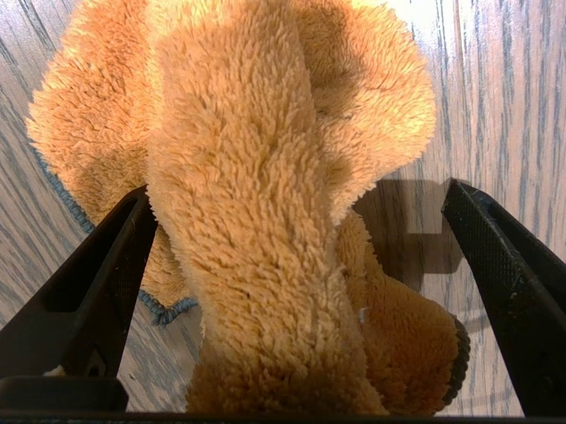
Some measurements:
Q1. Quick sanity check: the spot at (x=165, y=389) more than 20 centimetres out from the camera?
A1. no

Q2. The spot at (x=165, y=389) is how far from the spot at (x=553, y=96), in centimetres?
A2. about 17.2 centimetres

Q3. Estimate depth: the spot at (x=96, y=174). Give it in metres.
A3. about 0.105 metres

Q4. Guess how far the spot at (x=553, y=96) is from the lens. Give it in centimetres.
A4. about 10.1 centimetres

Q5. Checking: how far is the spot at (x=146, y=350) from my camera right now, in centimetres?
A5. about 14.8 centimetres

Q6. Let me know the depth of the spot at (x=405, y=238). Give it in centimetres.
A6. about 12.6 centimetres

